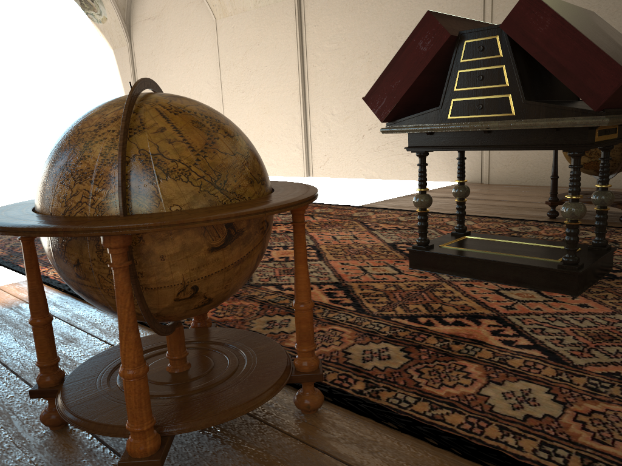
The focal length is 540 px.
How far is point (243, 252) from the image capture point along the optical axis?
1.97 metres

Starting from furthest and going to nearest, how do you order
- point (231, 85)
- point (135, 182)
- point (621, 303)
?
point (231, 85) → point (621, 303) → point (135, 182)

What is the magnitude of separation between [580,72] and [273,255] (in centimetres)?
304

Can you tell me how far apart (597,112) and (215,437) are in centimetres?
280

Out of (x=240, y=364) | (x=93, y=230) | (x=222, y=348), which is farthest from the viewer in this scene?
(x=222, y=348)

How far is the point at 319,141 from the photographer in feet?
42.5

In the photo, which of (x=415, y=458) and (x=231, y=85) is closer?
(x=415, y=458)

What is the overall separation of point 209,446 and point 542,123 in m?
2.73

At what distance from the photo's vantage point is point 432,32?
373cm

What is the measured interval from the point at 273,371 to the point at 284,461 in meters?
0.37

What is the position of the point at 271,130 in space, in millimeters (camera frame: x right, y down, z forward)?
(-1012, -2937, 13907)

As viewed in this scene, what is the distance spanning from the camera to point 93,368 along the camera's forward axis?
2363 mm

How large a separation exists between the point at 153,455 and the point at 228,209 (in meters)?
0.84

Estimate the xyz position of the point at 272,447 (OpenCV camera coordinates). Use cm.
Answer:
(-15, 80, 212)

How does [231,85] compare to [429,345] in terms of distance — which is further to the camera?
[231,85]

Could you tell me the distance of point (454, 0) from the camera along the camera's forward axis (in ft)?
32.8

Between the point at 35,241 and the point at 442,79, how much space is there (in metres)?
5.20

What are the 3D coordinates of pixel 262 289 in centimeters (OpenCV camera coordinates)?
(-37, 35, 413)

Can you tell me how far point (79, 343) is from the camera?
3302 mm

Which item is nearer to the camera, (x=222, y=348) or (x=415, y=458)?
(x=415, y=458)

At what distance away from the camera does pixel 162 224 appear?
1573 millimetres

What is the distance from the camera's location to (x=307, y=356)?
2.30 metres

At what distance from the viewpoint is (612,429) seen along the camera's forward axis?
6.82 feet
